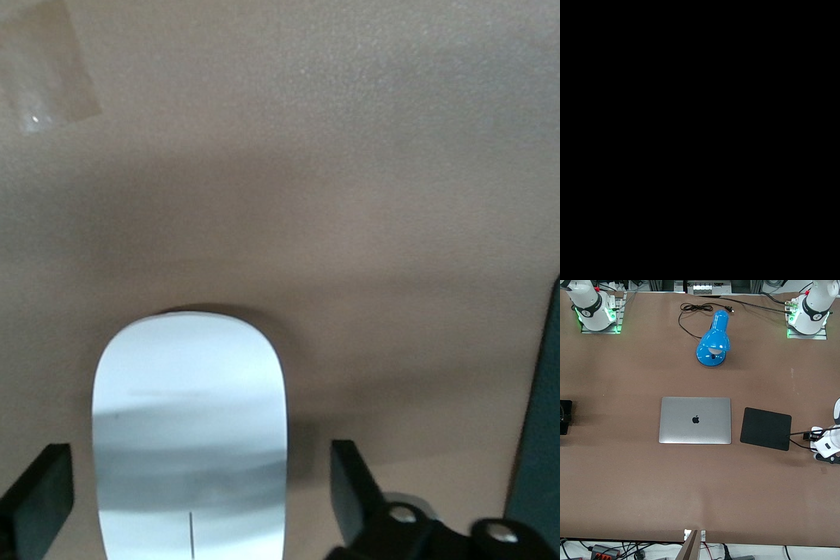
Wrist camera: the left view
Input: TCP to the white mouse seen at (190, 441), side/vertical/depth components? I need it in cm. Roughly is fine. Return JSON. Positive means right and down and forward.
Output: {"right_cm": 0, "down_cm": -2, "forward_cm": -2}
